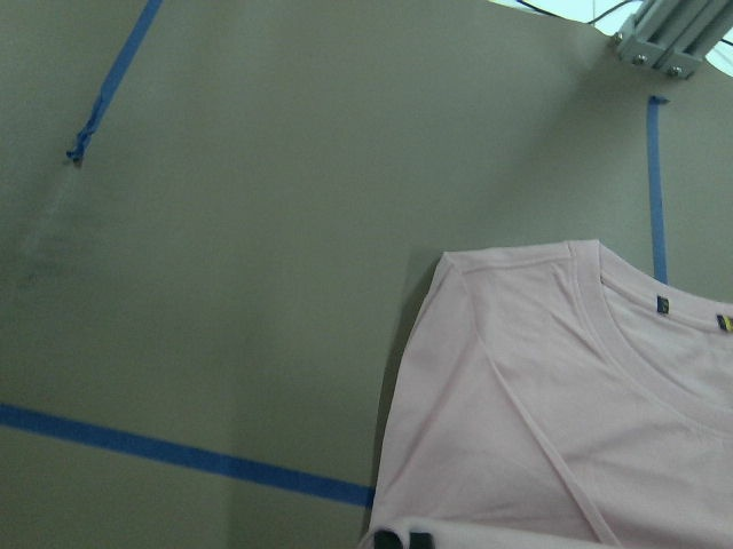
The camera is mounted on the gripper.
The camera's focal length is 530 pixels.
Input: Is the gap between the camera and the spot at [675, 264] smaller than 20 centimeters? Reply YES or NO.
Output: NO.
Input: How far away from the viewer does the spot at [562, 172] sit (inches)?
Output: 15.6 inches.
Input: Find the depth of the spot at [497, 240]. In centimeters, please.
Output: 36.3 centimeters.
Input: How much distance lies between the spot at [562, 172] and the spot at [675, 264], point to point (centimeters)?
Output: 10.3 centimeters.
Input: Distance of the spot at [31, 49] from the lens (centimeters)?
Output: 35.8 centimeters.
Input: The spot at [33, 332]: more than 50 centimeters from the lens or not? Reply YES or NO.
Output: NO.
